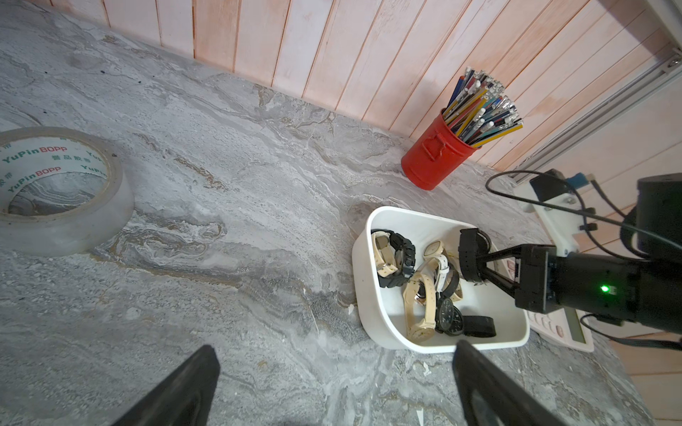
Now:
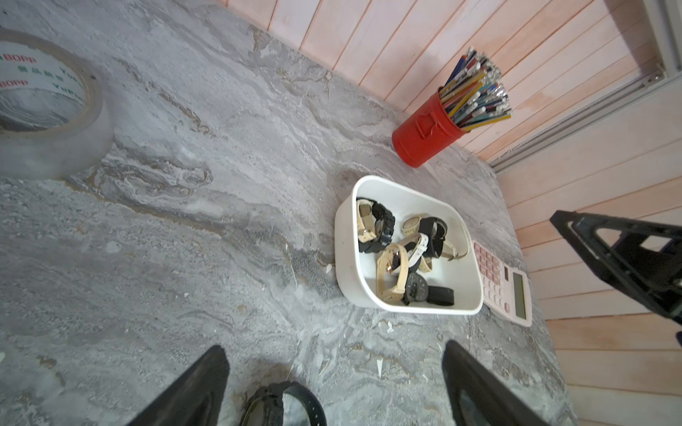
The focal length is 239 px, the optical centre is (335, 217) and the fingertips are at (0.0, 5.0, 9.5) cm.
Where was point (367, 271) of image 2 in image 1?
[392, 307]
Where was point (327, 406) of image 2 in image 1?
out of view
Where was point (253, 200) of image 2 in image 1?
[267, 247]
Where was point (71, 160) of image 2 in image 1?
[96, 233]
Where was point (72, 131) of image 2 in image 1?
[96, 206]
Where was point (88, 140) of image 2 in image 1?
[111, 211]
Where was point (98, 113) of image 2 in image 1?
[119, 186]
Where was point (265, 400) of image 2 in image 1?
out of view
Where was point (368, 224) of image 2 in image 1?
[387, 256]
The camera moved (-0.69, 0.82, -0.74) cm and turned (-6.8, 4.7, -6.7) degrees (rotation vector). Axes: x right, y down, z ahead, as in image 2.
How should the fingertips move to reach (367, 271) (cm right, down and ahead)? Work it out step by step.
In image 1: (392, 307)
Lens distortion: small
Without the rotation = (392, 307) rotated by (6.8, -4.7, 6.7) degrees = (361, 279)
Disparity in y = 279 - 271 = 8 px, too small to triangulate
Depth: about 33.6 cm
Right of the camera: about 4.5 cm
Down from the camera: about 7.1 cm
From the fingertips = (right, down, depth) - fingertips = (4.5, 7.1, 33.6) - (0.0, 5.0, 9.5) = (4.5, 2.1, 24.1) cm
Would closing now pinch that exact spot? no
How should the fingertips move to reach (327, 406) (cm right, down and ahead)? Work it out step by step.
In image 1: out of view, so can't triangulate
Depth: about 25.0 cm
Right of the camera: about -0.8 cm
Down from the camera: about 18.5 cm
From the fingertips = (right, down, depth) - fingertips = (-0.8, 18.5, 25.0) - (0.0, 5.0, 9.5) = (-0.8, 13.5, 15.5) cm
Would closing now pinch that exact spot? no
